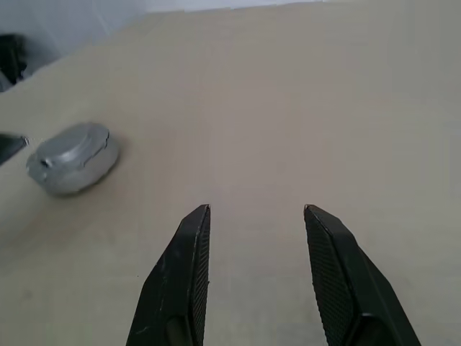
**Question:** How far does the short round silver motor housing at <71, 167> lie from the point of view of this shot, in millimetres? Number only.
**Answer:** 271

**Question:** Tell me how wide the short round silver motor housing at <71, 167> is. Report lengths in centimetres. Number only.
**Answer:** 8.3

